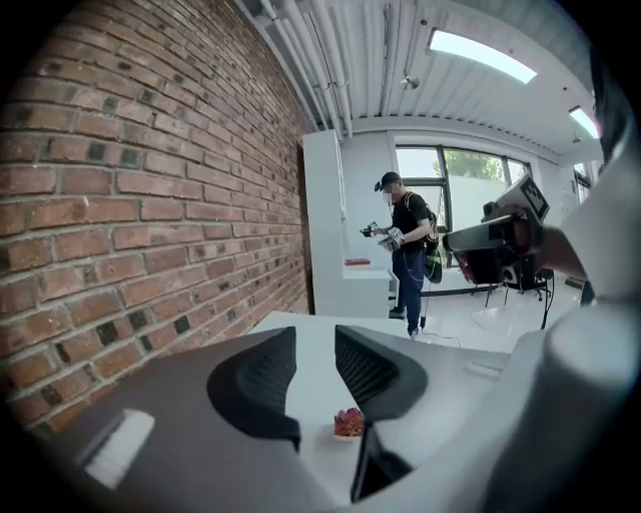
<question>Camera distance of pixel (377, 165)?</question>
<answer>Estimated at 2067 millimetres.</answer>
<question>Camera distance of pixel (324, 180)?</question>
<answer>Estimated at 1050 millimetres.</answer>
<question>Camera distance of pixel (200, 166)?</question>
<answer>Estimated at 347 millimetres.</answer>
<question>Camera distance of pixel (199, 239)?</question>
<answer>Estimated at 368 millimetres.</answer>
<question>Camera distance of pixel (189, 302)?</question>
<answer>Estimated at 326 millimetres.</answer>
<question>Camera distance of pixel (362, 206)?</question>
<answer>Estimated at 2200 millimetres.</answer>
